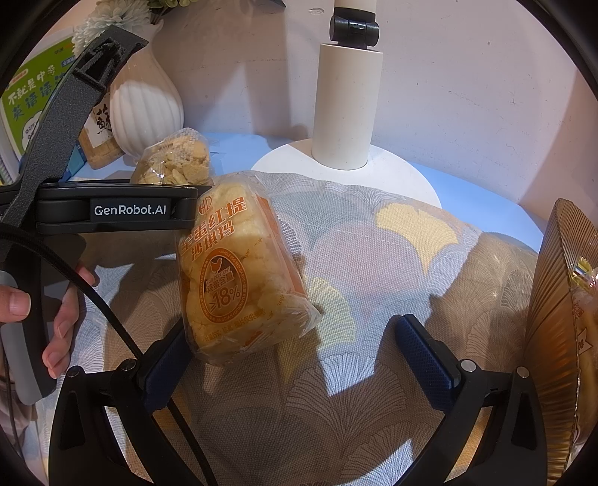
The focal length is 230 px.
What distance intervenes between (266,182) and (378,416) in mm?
154

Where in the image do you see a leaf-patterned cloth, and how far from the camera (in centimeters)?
(374, 262), 11.4 centimeters

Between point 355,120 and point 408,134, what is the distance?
0.309 ft

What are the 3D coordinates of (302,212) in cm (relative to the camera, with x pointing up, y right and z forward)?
(2.1, 0.3, 13.0)

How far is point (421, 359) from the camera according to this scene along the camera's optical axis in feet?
0.25

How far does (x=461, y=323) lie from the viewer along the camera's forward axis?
0.335 feet

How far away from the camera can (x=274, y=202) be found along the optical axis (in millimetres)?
136

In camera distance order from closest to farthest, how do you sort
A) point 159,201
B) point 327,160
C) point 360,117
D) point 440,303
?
point 159,201 → point 440,303 → point 360,117 → point 327,160

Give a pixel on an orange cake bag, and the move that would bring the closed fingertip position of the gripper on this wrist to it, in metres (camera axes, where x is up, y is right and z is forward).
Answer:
[239,269], offset (0.030, -0.021, -0.052)

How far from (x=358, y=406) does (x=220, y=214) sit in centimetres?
10.0

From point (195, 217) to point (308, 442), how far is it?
11.0 centimetres

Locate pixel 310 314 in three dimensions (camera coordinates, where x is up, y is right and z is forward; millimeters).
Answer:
(-22, 4, 74)

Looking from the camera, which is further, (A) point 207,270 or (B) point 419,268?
(B) point 419,268

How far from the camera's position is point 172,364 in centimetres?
7.2

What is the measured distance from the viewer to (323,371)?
8.9 centimetres

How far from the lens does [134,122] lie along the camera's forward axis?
0.16 m

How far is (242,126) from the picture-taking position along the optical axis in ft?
0.81

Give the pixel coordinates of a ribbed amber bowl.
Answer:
(553, 299)

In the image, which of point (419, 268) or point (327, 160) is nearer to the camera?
point (419, 268)

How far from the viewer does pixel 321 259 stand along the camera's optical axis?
0.12 meters
